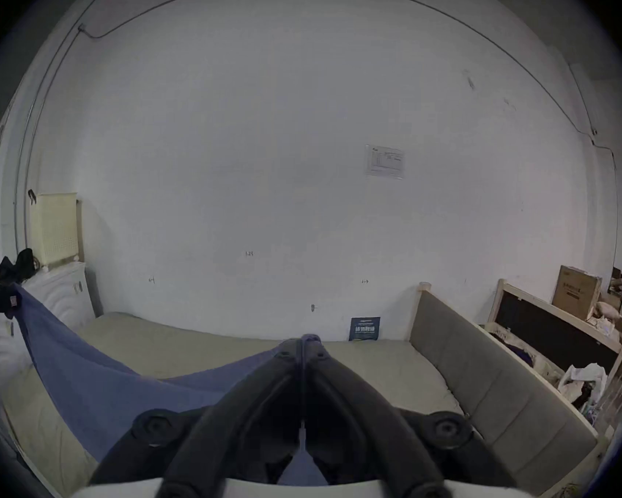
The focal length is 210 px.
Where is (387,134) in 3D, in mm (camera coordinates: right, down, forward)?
(407, -606, 955)

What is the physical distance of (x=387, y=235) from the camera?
1.048 meters

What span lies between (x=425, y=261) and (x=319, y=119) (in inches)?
37.99

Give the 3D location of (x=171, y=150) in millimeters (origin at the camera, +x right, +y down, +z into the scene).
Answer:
(-757, -543, 887)

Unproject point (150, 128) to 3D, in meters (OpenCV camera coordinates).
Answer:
(-0.942, -0.718, 0.843)

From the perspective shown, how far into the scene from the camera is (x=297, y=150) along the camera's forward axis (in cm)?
94.5

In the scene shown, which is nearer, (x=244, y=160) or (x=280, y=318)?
(x=244, y=160)

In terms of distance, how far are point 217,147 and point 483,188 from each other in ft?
5.357

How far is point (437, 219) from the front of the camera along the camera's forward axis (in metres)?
1.054

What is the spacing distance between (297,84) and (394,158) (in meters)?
0.646

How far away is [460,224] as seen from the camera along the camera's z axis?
1070 millimetres

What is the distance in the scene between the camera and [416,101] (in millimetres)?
922

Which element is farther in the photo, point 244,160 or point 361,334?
point 361,334

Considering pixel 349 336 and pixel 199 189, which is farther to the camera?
pixel 349 336

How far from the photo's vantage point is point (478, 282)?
115.2 centimetres

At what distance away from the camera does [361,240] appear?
3.423 feet

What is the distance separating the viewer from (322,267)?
1.053 m

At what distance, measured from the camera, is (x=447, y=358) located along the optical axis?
2.237ft

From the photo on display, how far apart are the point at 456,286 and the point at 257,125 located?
4.971ft

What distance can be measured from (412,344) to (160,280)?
1.485 m

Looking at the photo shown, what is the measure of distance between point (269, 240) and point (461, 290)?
4.149 feet
